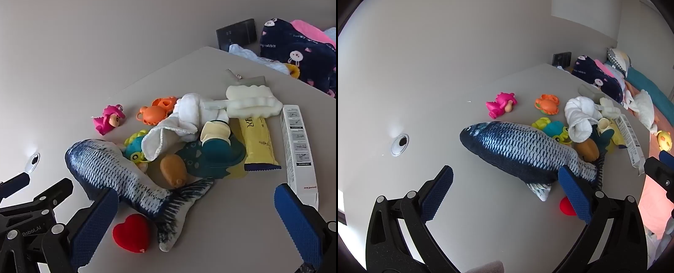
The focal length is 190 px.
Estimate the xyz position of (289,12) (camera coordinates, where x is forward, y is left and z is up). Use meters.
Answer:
(0.560, -0.497, 0.538)

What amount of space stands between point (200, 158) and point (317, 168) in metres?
0.160

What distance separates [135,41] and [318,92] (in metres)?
0.415

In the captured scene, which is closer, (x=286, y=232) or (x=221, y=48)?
(x=286, y=232)

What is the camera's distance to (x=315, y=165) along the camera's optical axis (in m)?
0.183

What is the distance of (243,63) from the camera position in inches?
15.12

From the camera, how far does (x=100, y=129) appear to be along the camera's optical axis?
1.143 feet

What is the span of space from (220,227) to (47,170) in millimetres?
372

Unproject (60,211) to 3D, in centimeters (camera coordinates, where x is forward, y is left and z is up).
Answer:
(27.0, 19.0, -12.7)

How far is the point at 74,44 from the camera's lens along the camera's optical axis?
35.4cm

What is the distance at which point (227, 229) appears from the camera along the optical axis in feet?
0.594

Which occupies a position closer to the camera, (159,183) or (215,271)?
(215,271)

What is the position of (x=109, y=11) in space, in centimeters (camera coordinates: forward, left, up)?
(34.6, 14.2, 27.7)

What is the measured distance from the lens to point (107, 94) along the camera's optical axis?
461 millimetres

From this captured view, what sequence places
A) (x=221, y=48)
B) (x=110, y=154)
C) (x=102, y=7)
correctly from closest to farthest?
(x=110, y=154) → (x=102, y=7) → (x=221, y=48)

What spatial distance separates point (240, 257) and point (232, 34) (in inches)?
23.25

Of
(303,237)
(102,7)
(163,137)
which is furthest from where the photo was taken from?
(102,7)

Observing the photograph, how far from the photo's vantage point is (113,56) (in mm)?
415

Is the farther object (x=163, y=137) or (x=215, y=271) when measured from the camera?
(x=163, y=137)

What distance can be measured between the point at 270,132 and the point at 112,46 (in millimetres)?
381

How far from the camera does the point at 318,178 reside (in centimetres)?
17.3

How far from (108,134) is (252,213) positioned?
0.287m

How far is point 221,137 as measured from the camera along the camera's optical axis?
0.693 ft
